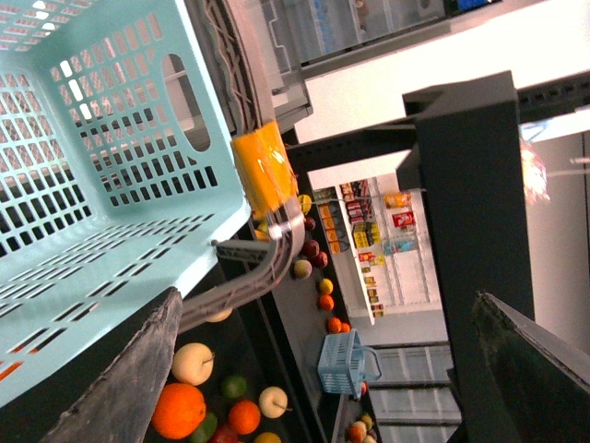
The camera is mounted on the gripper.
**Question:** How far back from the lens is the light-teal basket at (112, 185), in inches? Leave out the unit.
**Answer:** 17.5

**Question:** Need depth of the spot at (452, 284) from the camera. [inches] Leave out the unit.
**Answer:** 18.0

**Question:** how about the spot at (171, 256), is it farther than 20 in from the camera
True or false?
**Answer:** False.

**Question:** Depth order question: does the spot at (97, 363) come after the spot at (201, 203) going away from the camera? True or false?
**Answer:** False.

